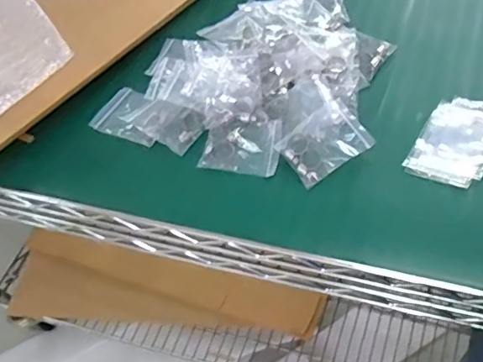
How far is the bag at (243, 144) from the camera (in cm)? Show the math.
Edge pixels: (200, 157), (279, 157)
Real size ~ 7.7 cm
Apparent size = 279 - 200 = 79 px
Focal length ~ 520 px
Depth = focal length * real size / apparent size = 520 * 7.7 / 79 = 50.7 cm
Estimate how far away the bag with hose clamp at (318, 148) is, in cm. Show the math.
Edge pixels: (290, 166), (357, 119)
Real size ~ 7.8 cm
Apparent size = sqrt((357 - 290)**2 + (166 - 119)**2) = 82 px
Depth = focal length * real size / apparent size = 520 * 7.8 / 82 = 49.5 cm
